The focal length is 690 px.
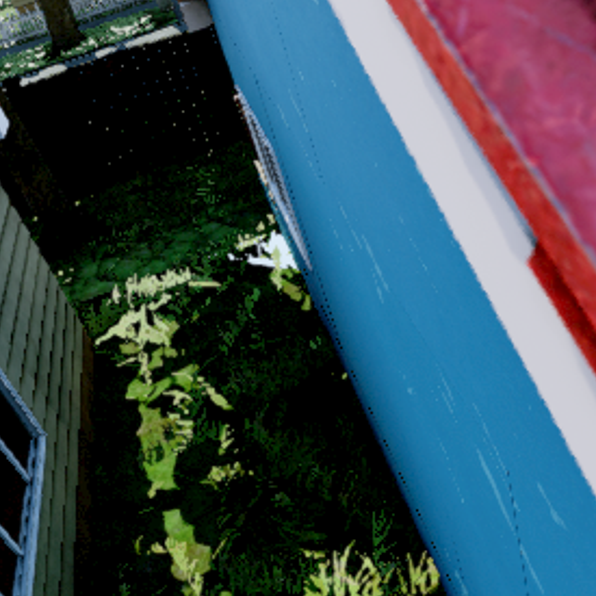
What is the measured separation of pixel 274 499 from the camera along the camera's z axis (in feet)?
22.3

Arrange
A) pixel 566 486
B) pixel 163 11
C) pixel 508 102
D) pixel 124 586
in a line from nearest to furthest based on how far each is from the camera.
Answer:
pixel 508 102
pixel 566 486
pixel 124 586
pixel 163 11

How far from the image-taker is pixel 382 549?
19.8 feet

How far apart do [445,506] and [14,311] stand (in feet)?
16.6

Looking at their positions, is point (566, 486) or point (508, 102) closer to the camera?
point (508, 102)

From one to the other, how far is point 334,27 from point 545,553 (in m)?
1.65

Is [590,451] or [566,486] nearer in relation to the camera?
[590,451]

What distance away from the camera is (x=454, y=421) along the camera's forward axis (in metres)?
2.61

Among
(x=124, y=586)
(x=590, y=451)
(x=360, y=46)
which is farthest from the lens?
(x=124, y=586)

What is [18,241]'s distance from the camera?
801cm

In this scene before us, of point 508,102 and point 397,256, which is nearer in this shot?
point 508,102

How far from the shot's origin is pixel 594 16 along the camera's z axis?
401mm

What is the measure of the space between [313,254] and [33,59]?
2165 centimetres

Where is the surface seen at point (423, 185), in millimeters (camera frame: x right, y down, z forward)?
(328, -299, 1761)

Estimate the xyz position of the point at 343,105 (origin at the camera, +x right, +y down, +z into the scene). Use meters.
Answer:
(0.16, -0.68, 2.37)

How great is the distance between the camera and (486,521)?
274 cm

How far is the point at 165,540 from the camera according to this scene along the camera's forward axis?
6951mm

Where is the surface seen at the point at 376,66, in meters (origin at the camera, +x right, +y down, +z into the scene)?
(0.07, -0.22, 0.63)

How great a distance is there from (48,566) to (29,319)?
2573 mm

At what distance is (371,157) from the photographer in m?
2.24

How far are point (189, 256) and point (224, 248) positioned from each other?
0.56m

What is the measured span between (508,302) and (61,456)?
721cm

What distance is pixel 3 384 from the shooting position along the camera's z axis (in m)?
6.31
